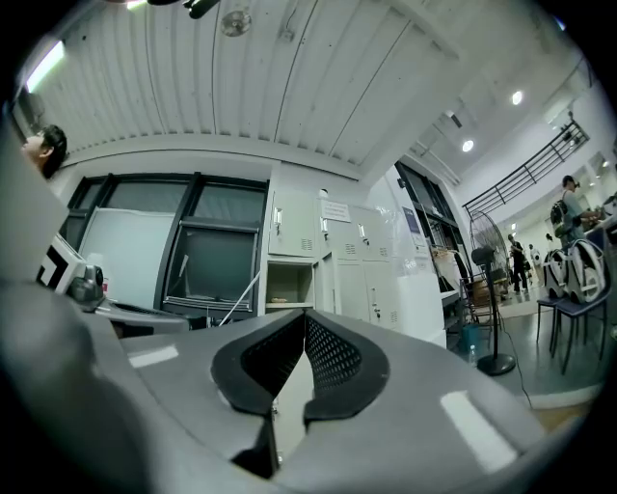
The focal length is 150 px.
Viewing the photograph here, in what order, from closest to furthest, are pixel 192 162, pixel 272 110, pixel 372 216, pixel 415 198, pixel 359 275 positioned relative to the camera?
pixel 359 275 → pixel 372 216 → pixel 272 110 → pixel 192 162 → pixel 415 198

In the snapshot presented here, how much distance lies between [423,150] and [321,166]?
173.00 inches

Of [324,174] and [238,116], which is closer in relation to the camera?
[238,116]

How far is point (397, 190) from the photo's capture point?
225.7 centimetres

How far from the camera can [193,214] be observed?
4.744 ft

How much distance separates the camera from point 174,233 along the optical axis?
1.142 m

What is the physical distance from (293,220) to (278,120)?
1.319m

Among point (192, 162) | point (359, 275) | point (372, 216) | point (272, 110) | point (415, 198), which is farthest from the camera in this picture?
point (415, 198)

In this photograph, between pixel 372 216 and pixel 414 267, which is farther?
pixel 414 267

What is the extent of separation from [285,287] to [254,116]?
1.756 metres

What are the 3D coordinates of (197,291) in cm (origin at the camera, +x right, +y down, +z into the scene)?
(-112.6, 49.0, 123.4)

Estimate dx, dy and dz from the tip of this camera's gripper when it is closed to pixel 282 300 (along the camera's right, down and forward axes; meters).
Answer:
(-0.142, 0.285, 0.719)

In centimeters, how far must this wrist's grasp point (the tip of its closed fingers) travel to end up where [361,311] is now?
79.0

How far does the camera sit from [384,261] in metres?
0.940

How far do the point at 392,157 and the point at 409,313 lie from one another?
1.648m

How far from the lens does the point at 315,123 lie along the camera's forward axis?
1.349 metres

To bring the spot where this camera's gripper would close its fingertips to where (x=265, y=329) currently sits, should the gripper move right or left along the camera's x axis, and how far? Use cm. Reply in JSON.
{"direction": "left", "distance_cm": 1.8}

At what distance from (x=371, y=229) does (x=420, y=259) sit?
1389 mm

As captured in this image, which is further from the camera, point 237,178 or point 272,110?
point 237,178

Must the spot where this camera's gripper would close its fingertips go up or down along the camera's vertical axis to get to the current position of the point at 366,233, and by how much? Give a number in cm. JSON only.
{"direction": "up", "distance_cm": 12.9}

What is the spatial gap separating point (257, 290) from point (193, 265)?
763 millimetres

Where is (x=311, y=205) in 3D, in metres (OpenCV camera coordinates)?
(0.025, -0.247, 0.912)

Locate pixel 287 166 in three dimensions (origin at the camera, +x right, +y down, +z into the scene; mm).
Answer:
(-242, -927, 1619)

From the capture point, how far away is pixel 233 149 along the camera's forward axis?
54.61 inches

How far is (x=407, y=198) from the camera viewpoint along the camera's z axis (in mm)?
2289

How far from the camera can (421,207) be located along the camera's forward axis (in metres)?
2.888

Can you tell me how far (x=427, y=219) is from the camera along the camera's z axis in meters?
2.829
